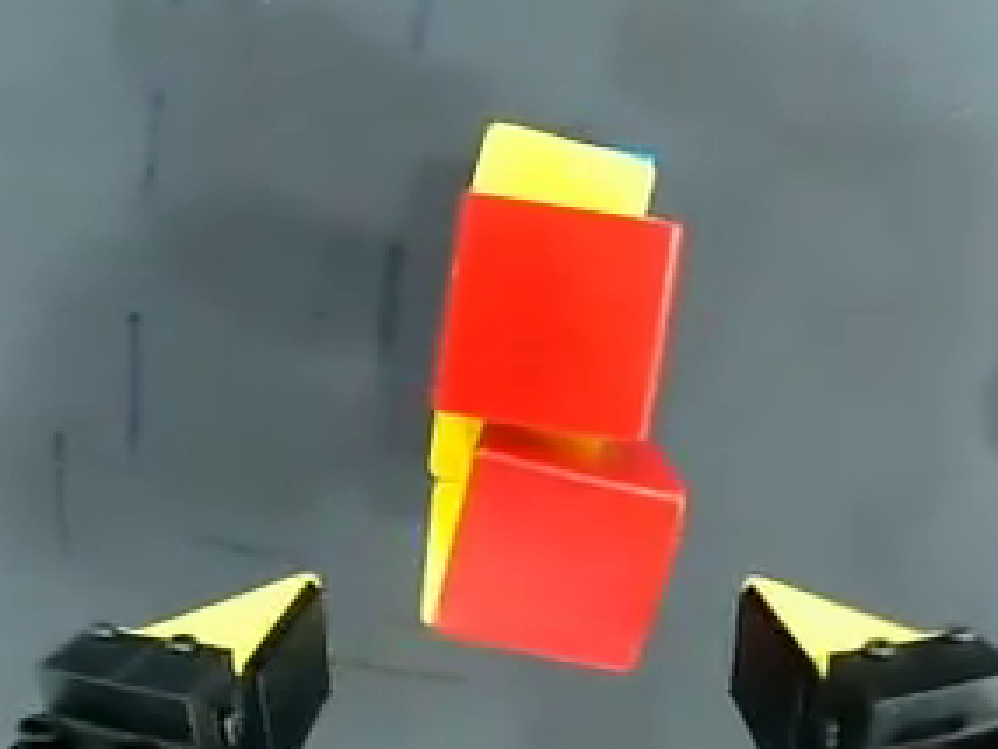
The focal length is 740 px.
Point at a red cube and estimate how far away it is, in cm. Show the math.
Location: (558, 295)
Opposite edges: (539, 429), (573, 211)
Size in pixels = √((573 − 539)² + (429 − 211)²) = 221 px
Actual size ≈ 2.9 cm
Depth = focal length × actual size ÷ size in pixels = 740 × 2.9 ÷ 221 = 9.7 cm
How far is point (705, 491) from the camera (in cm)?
22.0
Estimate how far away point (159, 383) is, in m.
0.215
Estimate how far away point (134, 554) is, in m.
0.219
